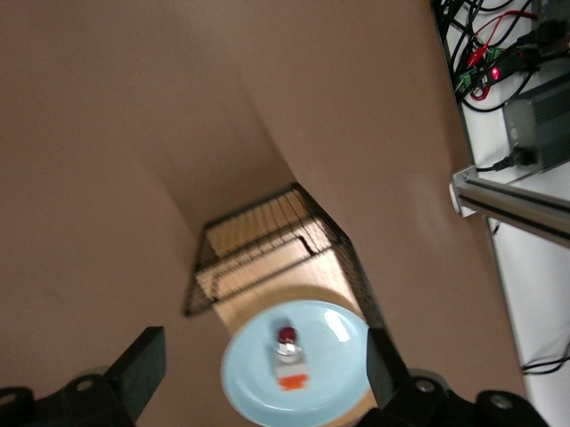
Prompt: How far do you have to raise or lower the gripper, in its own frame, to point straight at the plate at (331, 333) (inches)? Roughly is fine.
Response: 4 inches down

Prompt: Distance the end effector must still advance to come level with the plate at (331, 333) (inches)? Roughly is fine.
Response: 10 inches

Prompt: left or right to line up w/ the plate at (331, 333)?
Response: Right

